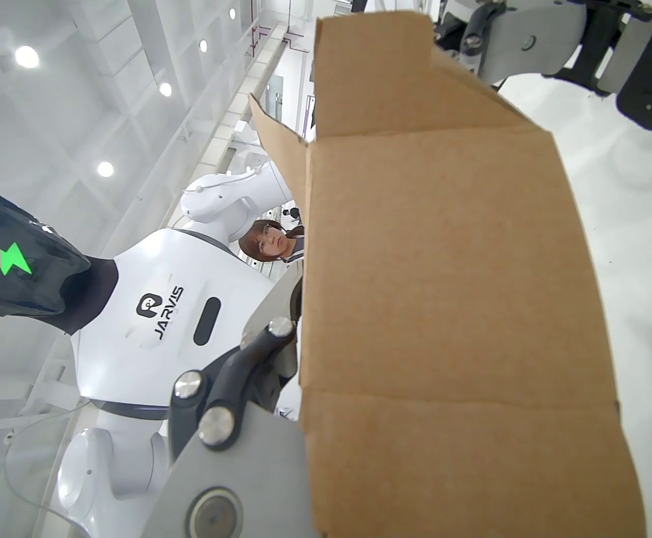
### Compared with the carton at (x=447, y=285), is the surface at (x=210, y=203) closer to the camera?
no

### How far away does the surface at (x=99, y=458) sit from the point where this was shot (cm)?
29.5 centimeters

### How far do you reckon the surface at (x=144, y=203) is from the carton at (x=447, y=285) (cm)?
521.1 centimeters

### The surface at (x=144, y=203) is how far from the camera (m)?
4.171 meters

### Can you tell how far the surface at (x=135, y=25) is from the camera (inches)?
131.5 inches

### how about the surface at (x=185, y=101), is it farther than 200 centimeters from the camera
yes

